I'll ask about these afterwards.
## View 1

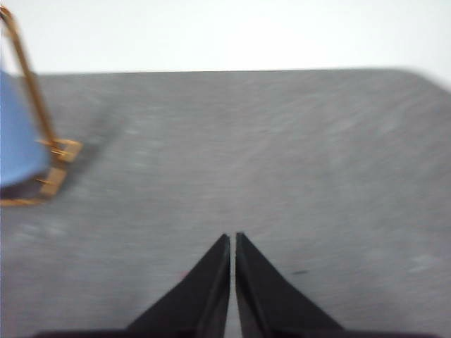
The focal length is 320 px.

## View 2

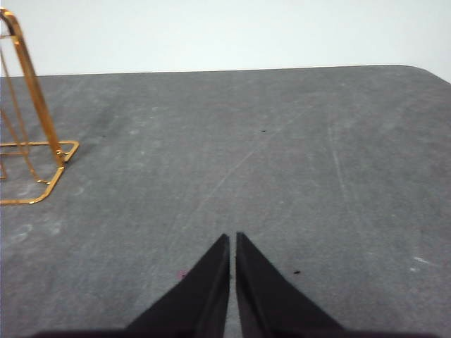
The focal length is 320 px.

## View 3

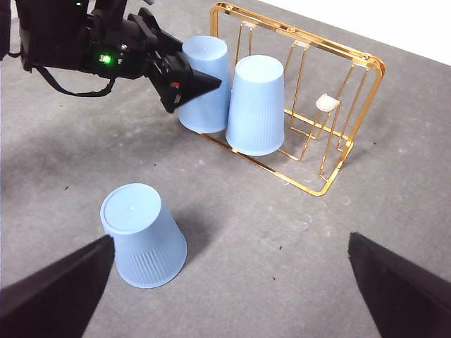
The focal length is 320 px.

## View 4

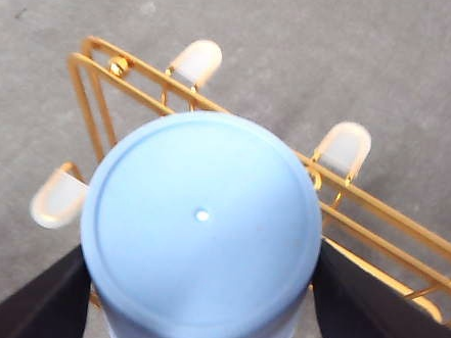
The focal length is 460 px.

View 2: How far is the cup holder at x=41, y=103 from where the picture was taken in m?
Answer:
0.339
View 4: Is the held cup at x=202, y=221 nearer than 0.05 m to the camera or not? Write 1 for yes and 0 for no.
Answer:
0
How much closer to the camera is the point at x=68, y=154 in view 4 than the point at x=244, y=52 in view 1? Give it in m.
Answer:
0.322
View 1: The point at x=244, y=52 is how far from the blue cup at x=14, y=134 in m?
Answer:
0.505
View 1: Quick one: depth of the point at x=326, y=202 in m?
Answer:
0.320
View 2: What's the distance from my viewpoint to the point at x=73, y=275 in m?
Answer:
0.255
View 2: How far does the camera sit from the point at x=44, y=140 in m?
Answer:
0.438
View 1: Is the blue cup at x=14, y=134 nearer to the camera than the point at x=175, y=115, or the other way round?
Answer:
blue cup at x=14, y=134
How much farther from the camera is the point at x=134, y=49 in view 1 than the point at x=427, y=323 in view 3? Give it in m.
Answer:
0.594
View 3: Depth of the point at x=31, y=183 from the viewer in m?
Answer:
0.448
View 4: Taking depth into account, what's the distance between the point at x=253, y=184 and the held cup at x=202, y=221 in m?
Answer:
0.016
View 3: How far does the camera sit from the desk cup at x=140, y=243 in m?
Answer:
0.294
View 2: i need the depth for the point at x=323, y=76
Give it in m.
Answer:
0.657
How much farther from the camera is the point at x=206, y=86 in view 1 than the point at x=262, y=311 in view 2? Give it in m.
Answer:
0.533
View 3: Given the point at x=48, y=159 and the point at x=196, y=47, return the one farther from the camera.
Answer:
point at x=48, y=159
